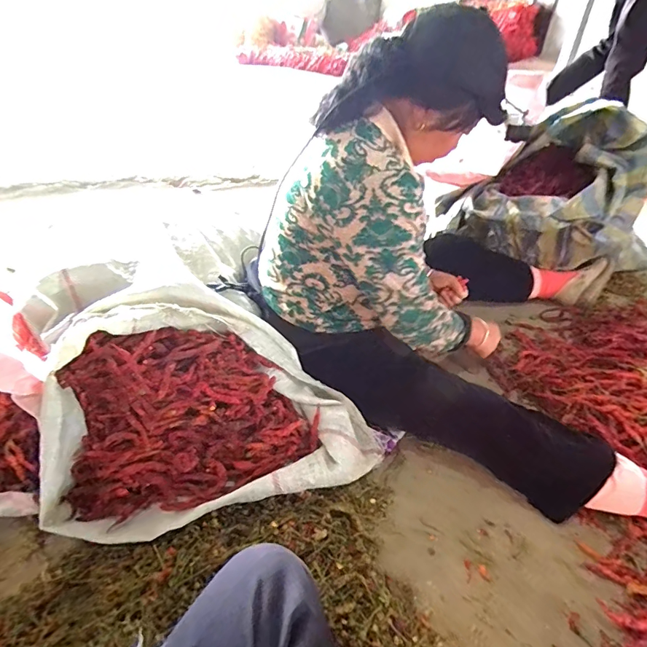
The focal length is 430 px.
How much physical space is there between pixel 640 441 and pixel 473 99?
69.0 cm

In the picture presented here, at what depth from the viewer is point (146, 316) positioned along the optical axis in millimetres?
815

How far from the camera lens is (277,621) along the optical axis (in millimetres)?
475

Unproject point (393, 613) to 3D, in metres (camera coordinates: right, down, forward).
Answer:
(0.101, 0.418, 0.620)

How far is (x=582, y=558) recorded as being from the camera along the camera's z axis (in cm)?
69.6

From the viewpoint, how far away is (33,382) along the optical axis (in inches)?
26.49

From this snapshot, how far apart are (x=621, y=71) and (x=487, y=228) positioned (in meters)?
1.234

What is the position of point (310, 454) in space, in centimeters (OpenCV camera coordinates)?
(-2.4, 23.5, 77.1)

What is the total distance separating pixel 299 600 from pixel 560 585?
1.447 feet

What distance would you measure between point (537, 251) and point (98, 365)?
1.130 meters

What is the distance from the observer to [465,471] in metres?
0.832

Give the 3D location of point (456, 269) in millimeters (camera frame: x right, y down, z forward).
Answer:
(399, -163, 1290)

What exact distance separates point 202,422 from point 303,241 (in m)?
0.380

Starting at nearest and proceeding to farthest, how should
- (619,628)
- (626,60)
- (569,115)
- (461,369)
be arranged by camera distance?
(619,628), (461,369), (569,115), (626,60)

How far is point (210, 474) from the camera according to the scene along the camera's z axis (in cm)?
73.4

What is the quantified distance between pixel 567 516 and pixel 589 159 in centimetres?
92.7

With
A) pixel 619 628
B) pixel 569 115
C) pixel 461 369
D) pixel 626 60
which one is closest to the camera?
pixel 619 628

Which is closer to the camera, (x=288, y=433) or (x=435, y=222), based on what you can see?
(x=288, y=433)

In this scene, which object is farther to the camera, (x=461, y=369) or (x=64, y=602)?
(x=461, y=369)

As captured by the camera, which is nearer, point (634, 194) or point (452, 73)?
point (452, 73)

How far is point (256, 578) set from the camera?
1.667ft

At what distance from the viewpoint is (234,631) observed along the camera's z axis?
0.468 m

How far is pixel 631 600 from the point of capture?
643 millimetres
